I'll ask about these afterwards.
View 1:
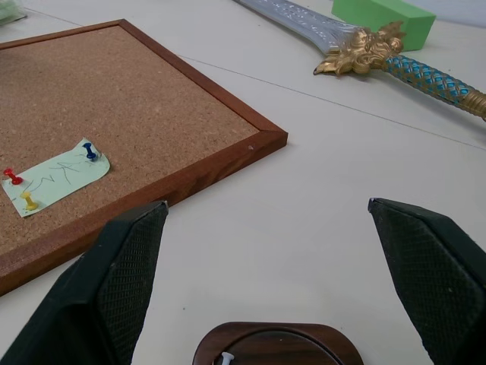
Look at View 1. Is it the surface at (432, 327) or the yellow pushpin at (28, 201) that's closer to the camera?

the surface at (432, 327)

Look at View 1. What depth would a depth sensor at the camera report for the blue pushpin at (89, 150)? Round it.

25 cm

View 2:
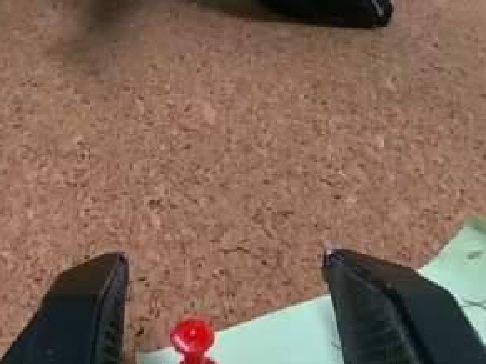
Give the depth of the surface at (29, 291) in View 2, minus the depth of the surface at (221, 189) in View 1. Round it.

-14 cm

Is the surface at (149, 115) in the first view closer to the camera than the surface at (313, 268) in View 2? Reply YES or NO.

NO

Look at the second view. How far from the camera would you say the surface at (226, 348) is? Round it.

11 cm

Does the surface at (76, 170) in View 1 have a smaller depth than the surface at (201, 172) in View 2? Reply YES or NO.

NO

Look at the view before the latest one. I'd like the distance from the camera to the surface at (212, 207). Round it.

24 cm

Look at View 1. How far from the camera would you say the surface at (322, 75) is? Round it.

39 cm

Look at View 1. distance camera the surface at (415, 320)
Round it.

8 cm

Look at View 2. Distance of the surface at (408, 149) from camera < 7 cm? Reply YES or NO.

NO

